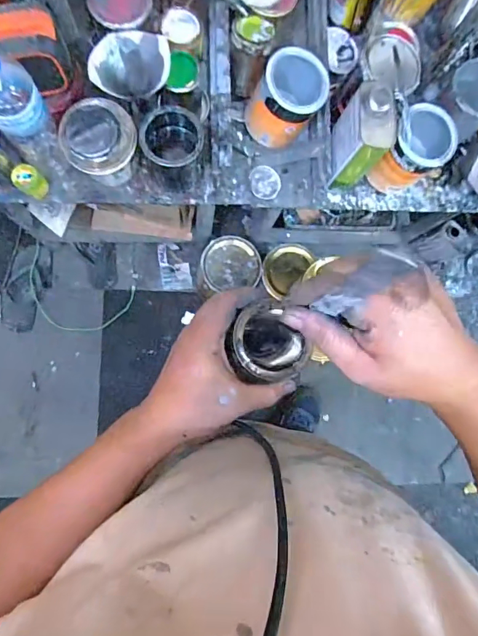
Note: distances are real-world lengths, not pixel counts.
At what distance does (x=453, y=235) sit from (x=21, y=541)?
127.7 centimetres

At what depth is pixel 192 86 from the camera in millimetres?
715

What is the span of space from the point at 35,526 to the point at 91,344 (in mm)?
970

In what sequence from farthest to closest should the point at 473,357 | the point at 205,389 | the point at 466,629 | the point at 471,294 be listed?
1. the point at 471,294
2. the point at 205,389
3. the point at 473,357
4. the point at 466,629

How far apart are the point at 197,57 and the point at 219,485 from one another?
0.71 metres

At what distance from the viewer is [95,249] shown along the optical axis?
4.234ft

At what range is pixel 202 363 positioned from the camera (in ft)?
1.18

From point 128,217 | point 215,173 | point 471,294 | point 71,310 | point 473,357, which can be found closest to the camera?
point 473,357

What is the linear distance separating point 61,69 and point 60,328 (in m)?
0.75

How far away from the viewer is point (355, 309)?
0.26 m

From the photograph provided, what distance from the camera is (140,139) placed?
680 millimetres

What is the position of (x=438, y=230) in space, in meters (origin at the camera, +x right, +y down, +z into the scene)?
(0.588, -0.257, 1.259)

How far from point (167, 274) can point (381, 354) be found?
43.54 inches

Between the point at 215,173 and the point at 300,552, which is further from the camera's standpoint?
the point at 215,173

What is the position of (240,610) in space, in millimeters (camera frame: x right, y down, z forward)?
(1, 143, 209)

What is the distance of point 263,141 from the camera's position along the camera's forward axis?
0.78 metres

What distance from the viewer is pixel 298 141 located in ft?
2.71

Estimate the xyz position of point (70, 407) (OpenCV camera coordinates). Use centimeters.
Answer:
(-48.5, 25.9, 123.8)

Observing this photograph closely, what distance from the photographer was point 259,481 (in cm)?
28.8

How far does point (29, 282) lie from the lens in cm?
125.0

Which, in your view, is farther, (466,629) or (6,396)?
(6,396)

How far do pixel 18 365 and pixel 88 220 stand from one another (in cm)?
46.7

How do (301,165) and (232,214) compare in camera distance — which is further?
(232,214)
